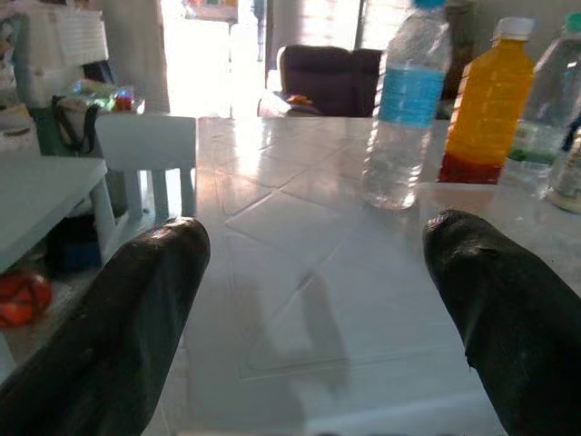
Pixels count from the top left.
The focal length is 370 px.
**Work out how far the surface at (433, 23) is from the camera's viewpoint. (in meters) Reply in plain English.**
The surface at (433, 23) appears at a camera distance of 0.339 m.

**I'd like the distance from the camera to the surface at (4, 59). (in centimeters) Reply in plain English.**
The surface at (4, 59) appears at a camera distance of 121.9 cm.

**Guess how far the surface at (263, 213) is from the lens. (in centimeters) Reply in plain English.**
The surface at (263, 213) lies at roughly 38.8 cm from the camera.

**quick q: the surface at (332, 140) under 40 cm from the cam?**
nope

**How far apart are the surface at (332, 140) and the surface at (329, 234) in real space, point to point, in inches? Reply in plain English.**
The actual distance between the surface at (332, 140) and the surface at (329, 234) is close to 14.9 in.

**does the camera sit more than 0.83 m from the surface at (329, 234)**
nope

